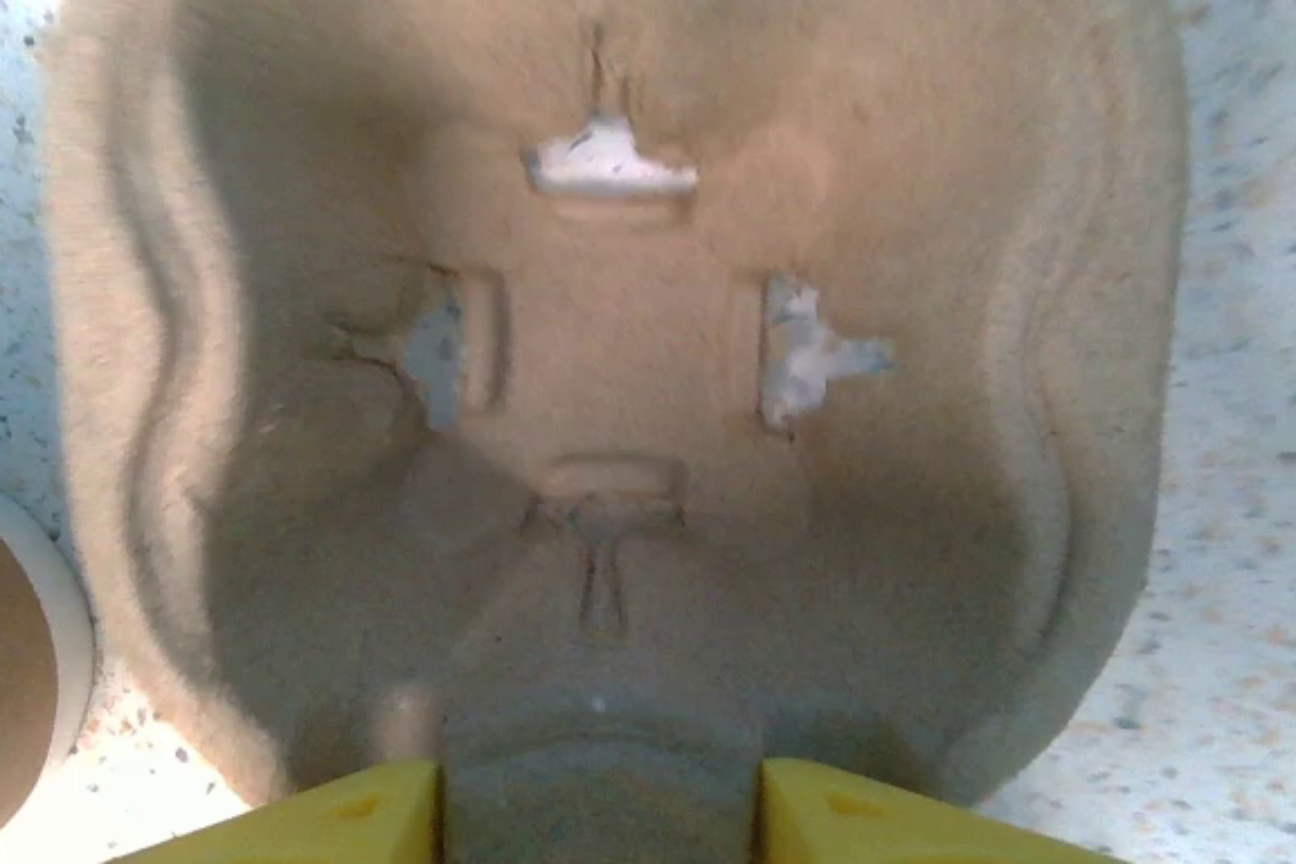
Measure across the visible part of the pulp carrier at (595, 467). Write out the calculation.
Real size ≈ 10.5 cm
Edge pixels: (66, 467), (1157, 467)
Size in pixels = 1157 − 66 = 1091 px
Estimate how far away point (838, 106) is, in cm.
9.7
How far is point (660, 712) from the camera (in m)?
0.085
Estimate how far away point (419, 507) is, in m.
0.114
